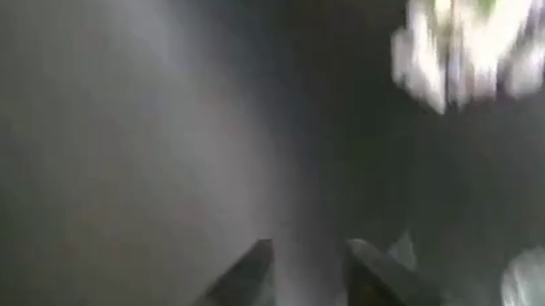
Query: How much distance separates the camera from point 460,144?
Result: About 344 millimeters.
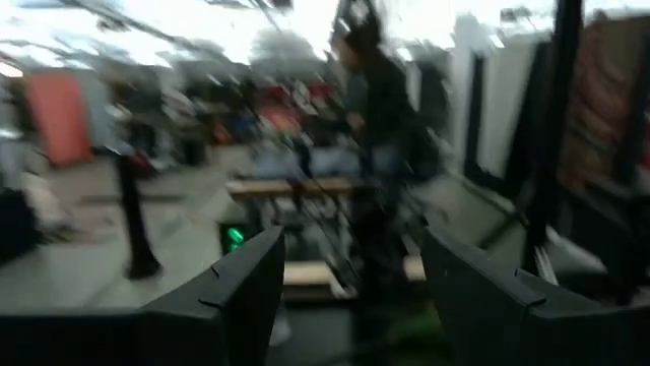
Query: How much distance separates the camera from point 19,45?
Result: About 4612 millimeters.
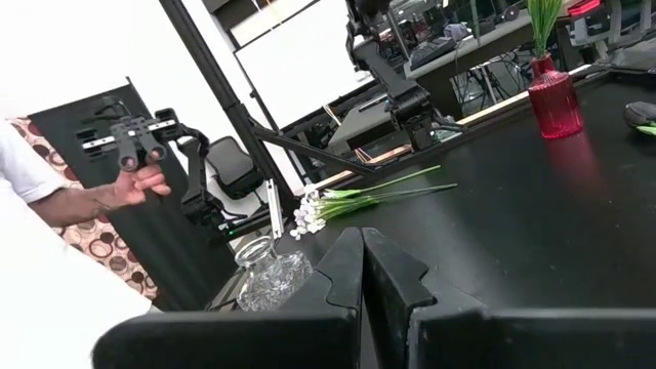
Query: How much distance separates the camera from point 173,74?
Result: About 2947 millimeters.
